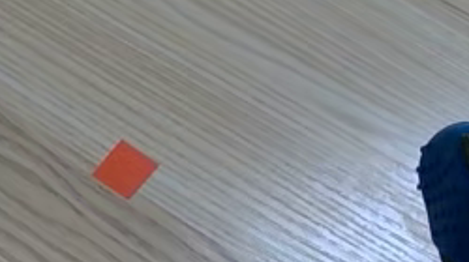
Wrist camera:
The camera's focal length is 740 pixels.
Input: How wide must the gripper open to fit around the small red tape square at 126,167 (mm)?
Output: 20 millimeters
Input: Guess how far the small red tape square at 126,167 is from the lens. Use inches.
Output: 12.0 inches
